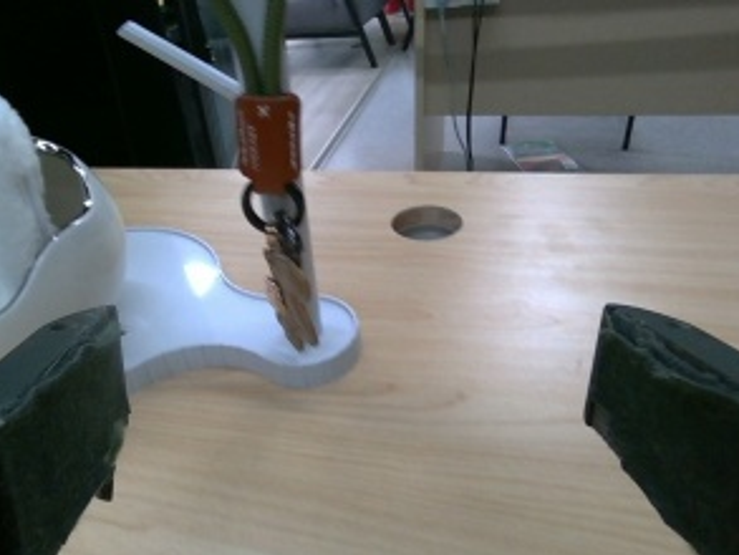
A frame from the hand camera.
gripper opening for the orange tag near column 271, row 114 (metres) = 0.023
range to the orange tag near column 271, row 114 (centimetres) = 20.1
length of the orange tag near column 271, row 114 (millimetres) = 36
